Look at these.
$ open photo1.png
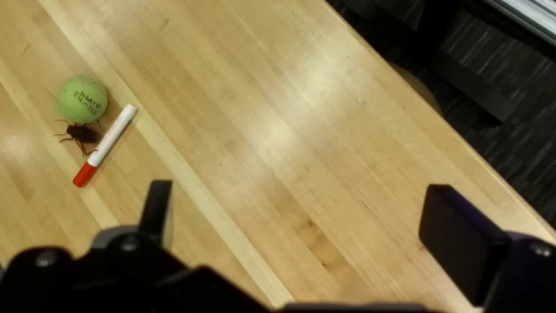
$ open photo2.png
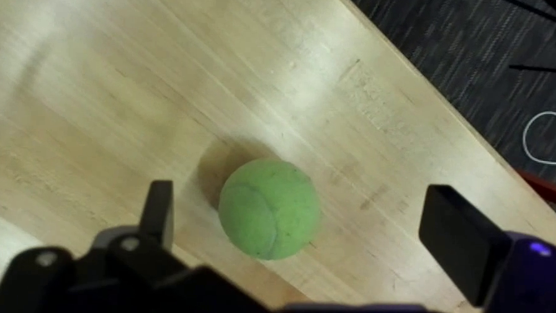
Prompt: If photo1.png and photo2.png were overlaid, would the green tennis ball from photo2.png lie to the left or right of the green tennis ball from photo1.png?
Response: Right.

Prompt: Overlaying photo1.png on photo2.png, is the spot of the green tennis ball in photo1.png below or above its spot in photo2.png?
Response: Above.

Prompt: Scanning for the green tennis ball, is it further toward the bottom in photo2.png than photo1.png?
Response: Yes.

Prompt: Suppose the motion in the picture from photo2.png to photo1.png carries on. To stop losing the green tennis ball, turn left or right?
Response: Left.

